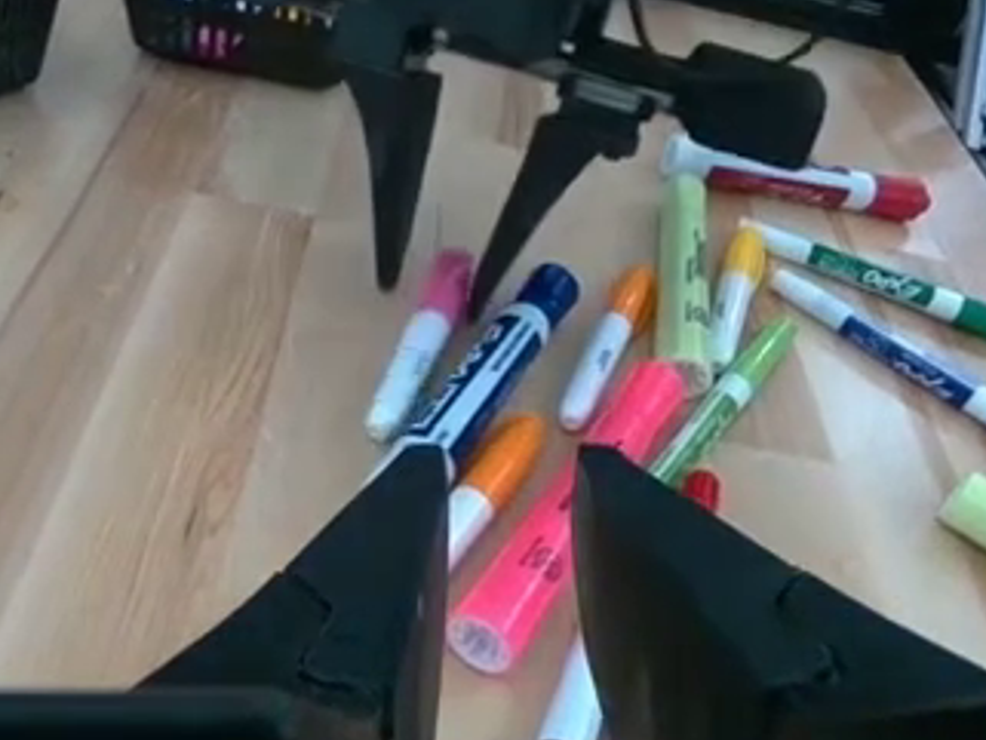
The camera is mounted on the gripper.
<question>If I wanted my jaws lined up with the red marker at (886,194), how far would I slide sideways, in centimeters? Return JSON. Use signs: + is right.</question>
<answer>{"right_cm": 18.8}</answer>
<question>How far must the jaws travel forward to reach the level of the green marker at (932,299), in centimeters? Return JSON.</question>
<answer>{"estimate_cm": 26.5}</answer>
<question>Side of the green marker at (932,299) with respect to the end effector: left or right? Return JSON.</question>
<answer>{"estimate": "right"}</answer>
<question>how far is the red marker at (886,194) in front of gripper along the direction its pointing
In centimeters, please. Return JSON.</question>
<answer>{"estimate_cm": 32.6}</answer>
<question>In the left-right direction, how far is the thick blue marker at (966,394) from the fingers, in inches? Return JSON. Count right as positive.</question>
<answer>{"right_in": 6.9}</answer>
